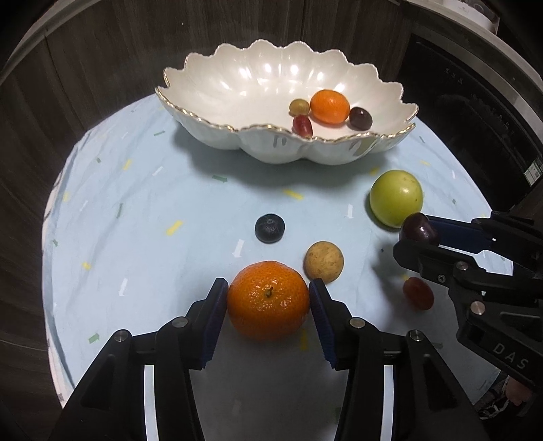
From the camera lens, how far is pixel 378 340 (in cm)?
6.4

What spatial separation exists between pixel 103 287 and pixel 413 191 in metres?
0.252

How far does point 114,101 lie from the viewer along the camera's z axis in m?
0.314

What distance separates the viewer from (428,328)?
4.61 inches

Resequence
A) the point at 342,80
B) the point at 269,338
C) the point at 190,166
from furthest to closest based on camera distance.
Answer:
the point at 342,80 > the point at 190,166 > the point at 269,338

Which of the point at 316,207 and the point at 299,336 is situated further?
the point at 316,207

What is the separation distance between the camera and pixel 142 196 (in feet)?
0.534

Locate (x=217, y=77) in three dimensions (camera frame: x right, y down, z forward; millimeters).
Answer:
(-70, -211, 225)

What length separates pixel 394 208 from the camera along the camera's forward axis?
13.8 cm

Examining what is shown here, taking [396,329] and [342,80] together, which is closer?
[396,329]

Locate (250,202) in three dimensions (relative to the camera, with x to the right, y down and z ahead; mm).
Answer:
(-14, -23, 165)

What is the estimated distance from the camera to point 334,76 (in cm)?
24.3

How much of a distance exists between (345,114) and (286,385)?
25.5 cm

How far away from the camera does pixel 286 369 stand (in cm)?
10.9

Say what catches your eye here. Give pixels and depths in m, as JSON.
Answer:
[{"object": "mandarin", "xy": [268, 299], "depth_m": 0.098}]

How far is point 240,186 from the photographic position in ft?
0.564

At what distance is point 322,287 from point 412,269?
0.059 m

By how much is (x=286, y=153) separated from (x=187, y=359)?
130 millimetres
